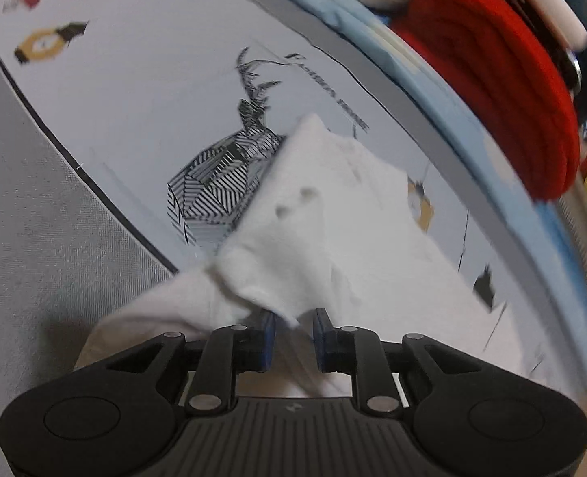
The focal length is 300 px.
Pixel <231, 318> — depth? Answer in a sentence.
Pixel <231, 318> appears at a camera distance of 15.6 cm.
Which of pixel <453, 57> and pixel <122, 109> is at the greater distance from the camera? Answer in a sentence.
When pixel <453, 57> and pixel <122, 109> are compared by camera distance, the farther is pixel <453, 57>.
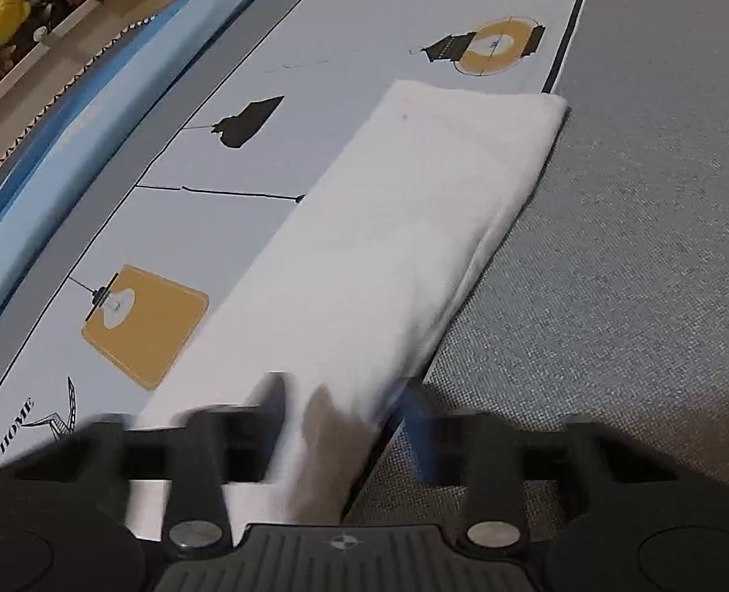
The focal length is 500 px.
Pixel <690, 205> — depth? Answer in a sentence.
Pixel <690, 205> appears at a camera distance of 16.0 cm.
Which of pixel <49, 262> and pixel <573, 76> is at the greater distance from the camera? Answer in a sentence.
When pixel <49, 262> and pixel <573, 76> are compared by camera distance, the farther is pixel <49, 262>.
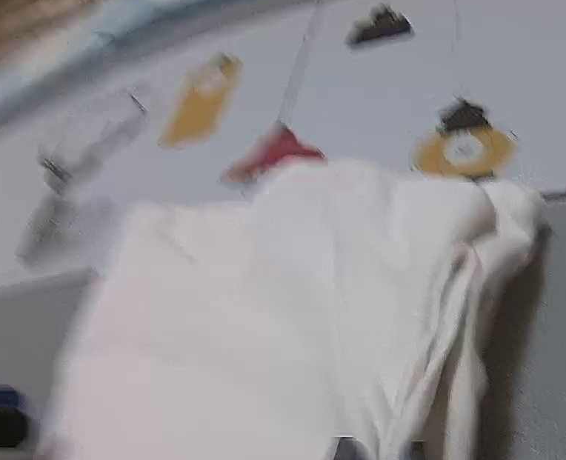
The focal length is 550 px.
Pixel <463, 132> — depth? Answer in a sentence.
Pixel <463, 132> appears at a camera distance of 33.2 cm.
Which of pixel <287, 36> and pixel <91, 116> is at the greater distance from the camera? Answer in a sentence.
When pixel <287, 36> and pixel <91, 116> are compared by camera distance, the farther is pixel <91, 116>.
